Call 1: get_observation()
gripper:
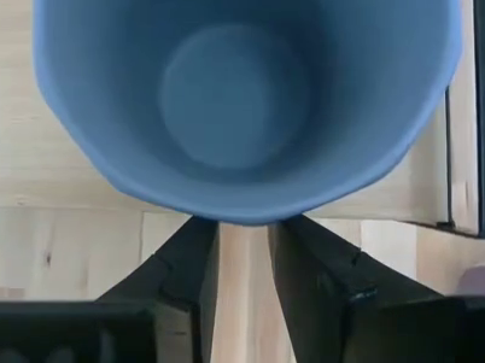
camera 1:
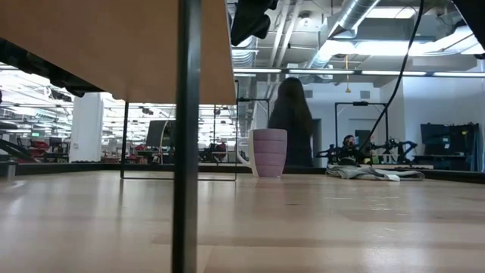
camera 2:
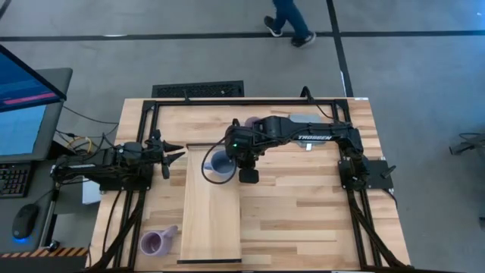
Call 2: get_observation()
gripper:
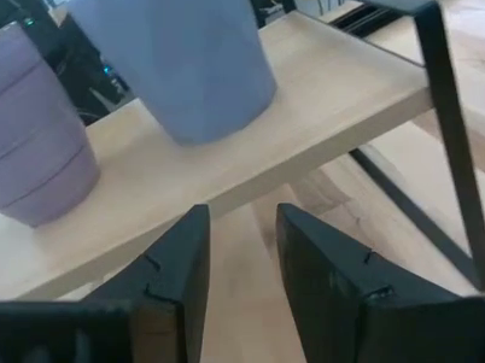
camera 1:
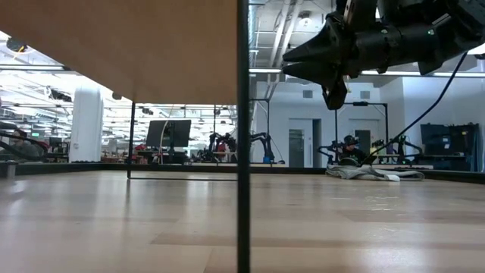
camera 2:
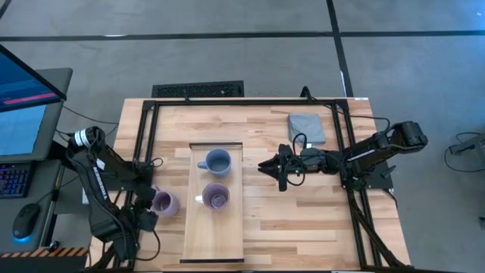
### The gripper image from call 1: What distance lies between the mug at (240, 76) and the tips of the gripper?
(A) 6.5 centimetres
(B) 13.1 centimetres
A

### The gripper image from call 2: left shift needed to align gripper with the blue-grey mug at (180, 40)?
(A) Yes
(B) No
A

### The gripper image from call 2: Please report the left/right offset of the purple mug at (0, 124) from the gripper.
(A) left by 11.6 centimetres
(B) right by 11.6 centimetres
A

